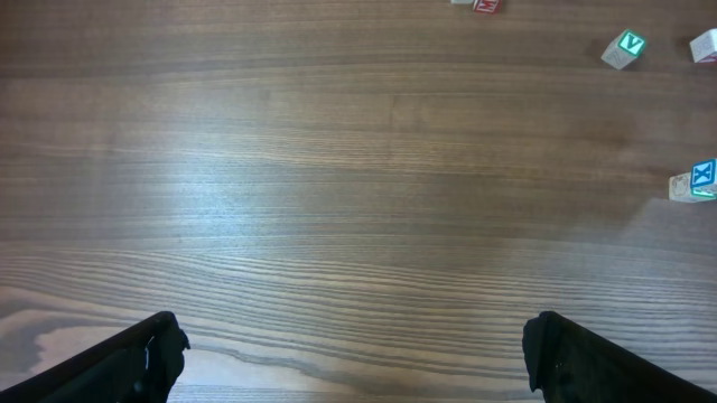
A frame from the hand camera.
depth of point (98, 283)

455 millimetres.

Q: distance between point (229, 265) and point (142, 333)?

395 millimetres.

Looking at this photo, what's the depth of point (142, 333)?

79 millimetres.

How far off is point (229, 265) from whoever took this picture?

454 millimetres.

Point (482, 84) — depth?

484 millimetres.

